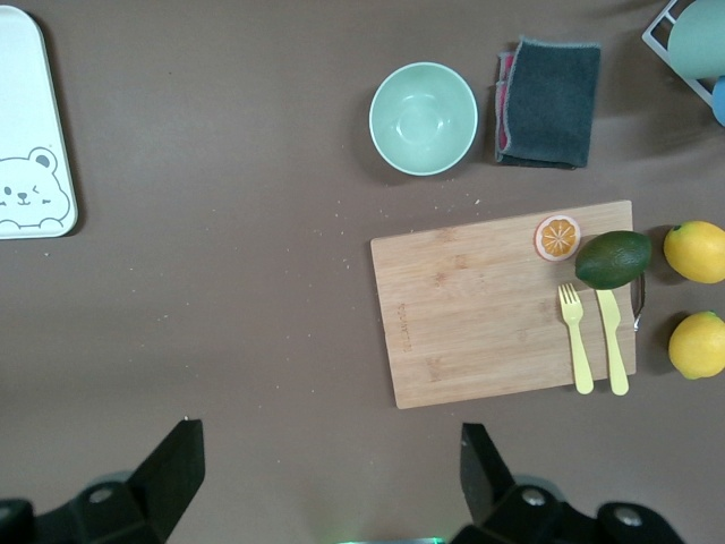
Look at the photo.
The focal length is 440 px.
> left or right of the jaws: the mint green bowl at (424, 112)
Right.
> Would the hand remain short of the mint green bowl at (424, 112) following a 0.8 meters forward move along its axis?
No.
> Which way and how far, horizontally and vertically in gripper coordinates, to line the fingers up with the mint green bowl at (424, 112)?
0.084 meters to the right; 0.207 meters up.
